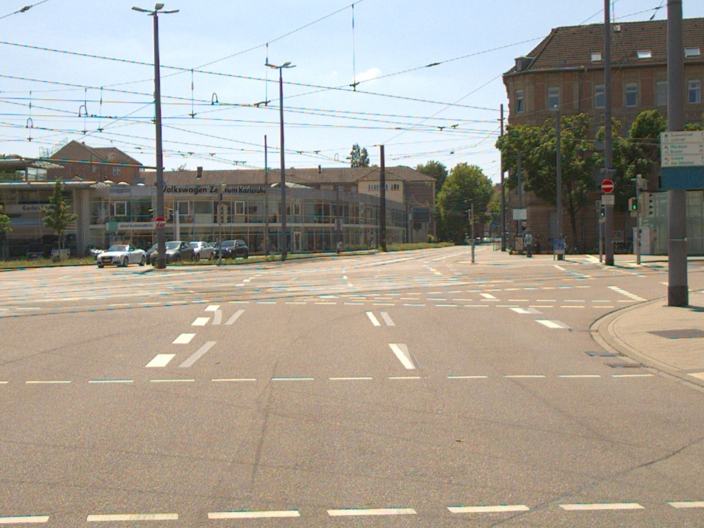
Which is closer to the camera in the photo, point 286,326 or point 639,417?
point 639,417

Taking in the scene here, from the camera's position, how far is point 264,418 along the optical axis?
896 cm

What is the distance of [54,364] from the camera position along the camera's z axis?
12.8 metres

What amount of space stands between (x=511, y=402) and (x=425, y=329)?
797cm

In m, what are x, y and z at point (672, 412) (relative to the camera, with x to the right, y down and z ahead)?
(3.02, 1.33, 9.66)

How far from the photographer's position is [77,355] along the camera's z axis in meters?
13.8

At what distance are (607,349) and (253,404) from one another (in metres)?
7.45

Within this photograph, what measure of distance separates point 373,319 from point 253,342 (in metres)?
4.74

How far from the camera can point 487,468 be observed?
704cm

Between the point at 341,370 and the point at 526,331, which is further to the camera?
the point at 526,331

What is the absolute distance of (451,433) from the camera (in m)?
8.40

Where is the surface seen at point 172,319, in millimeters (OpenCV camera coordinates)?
(-3495, 1036, 19299)

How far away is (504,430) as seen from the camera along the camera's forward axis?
853cm

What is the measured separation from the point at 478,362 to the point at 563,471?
21.7ft

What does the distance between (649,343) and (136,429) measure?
972 cm

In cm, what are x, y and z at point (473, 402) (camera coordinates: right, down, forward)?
(121, 132, 1008)

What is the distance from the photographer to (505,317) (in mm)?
20212

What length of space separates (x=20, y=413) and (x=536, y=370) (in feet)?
21.1

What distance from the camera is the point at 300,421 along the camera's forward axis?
8.82 meters

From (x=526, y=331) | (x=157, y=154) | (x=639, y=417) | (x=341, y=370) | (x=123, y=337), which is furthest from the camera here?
(x=157, y=154)

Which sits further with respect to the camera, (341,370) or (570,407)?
(341,370)

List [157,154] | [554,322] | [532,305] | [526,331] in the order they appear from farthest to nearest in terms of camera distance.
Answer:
[157,154]
[532,305]
[554,322]
[526,331]

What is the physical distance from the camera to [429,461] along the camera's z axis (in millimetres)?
7183
